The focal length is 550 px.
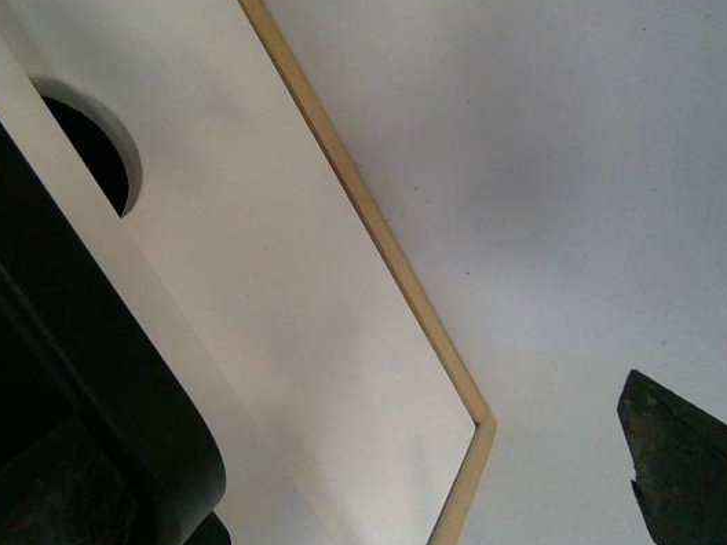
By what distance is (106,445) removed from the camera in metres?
0.077

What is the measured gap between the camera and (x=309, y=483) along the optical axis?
15.2cm

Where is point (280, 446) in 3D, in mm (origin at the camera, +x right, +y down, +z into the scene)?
(-23, 48, 148)

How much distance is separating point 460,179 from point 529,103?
0.120 feet

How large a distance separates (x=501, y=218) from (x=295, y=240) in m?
0.080

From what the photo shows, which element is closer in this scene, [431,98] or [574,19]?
[574,19]

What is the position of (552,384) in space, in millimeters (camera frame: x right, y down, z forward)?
(79, 47, 234)

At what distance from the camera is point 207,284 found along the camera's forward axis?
0.149 metres

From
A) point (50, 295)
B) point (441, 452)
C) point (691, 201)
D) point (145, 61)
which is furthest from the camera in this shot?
point (441, 452)

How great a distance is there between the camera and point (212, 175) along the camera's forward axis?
166 millimetres

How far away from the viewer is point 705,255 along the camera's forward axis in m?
0.189

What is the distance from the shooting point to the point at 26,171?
0.276 feet

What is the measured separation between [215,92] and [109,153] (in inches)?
1.96

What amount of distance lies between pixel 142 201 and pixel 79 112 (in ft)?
0.093

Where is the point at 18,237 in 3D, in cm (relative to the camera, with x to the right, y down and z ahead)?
(-5.1, -0.5, 7.8)

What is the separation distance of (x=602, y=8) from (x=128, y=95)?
143mm

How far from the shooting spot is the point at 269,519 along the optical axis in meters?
0.136

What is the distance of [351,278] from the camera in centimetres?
20.5

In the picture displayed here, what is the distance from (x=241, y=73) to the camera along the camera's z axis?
0.196 meters

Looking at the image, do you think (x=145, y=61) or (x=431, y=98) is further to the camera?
(x=431, y=98)

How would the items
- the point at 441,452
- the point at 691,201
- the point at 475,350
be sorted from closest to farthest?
the point at 691,201 < the point at 441,452 < the point at 475,350

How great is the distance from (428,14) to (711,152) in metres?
0.101

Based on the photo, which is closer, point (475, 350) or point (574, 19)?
point (574, 19)
